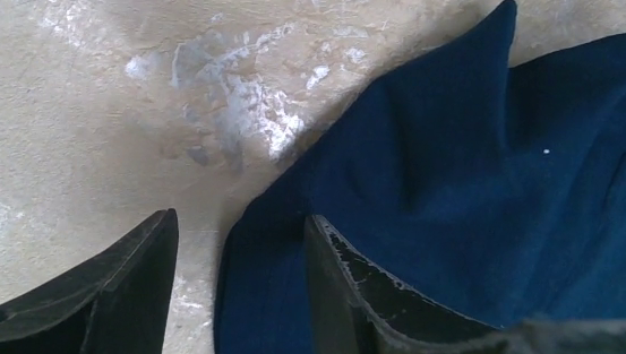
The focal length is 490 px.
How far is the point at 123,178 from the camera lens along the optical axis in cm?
14.9

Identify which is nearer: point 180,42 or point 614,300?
point 180,42

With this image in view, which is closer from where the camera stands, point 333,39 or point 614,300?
point 333,39

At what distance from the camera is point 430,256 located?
0.592 feet

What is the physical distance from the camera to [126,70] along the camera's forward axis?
0.14 metres

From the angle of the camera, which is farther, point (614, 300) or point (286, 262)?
point (614, 300)

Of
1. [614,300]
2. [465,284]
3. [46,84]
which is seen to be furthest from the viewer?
[614,300]

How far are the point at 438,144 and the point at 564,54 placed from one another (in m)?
0.05

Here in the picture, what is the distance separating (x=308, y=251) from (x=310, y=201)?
3.1 centimetres

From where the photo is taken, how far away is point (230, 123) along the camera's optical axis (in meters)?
0.15

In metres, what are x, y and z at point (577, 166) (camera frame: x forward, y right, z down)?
(0.173, 0.088, -0.004)

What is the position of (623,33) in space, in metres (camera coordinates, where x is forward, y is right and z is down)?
(0.173, 0.105, -0.049)

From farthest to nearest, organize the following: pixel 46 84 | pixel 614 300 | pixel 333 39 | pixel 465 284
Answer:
pixel 614 300, pixel 465 284, pixel 333 39, pixel 46 84

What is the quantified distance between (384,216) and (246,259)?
49mm

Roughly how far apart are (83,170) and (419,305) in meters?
0.11

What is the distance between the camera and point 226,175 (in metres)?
0.16

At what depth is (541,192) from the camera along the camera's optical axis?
17.1 centimetres

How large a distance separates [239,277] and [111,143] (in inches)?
2.41

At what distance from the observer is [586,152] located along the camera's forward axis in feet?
0.56

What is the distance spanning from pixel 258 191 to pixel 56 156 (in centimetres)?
6.5

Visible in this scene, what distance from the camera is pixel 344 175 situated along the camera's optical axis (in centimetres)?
16.2

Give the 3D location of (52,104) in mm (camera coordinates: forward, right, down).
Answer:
(136, -77, -21)

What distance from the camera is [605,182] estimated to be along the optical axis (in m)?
0.20
